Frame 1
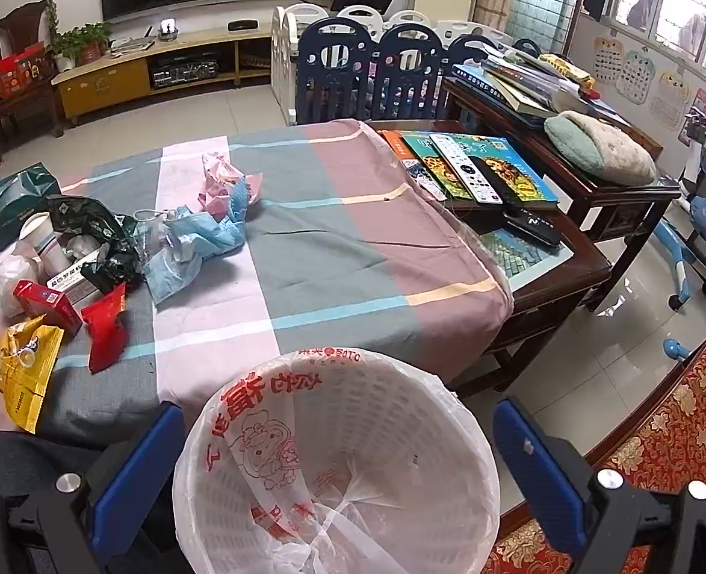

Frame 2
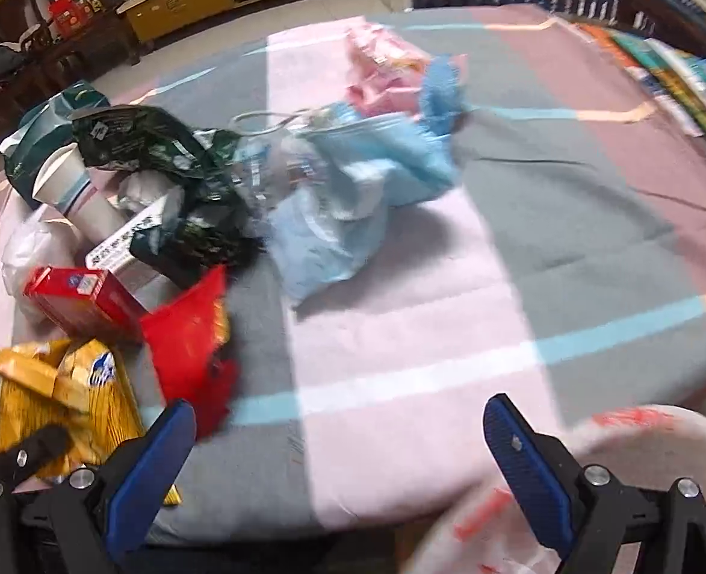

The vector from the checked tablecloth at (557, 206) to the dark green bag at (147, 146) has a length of 29.9cm.
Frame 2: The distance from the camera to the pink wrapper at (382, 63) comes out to 24.9cm.
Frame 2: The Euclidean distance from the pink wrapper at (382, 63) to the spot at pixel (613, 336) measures 25.0cm.
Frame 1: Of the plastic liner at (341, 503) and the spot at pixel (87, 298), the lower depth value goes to the spot at pixel (87, 298).
